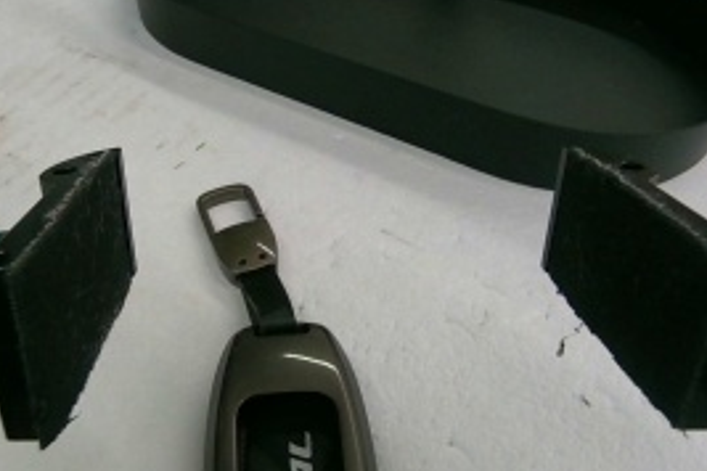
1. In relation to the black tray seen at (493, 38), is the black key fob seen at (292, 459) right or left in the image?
left
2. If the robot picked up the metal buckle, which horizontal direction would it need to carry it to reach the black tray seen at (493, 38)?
right
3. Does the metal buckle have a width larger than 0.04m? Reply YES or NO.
NO
